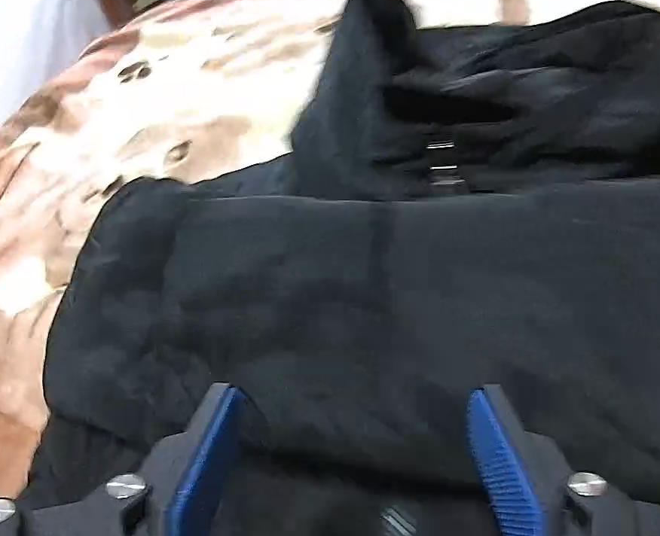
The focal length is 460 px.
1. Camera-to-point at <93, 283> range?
10.1 in.
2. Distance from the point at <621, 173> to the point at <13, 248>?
23.1 in.
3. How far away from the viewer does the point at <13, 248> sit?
17.9 in.
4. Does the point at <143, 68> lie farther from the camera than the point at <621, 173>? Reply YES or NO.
YES.
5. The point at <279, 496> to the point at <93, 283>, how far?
6.6 in.
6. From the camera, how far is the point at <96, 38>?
63.4 in.
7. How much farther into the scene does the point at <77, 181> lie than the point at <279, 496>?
12.9 in.
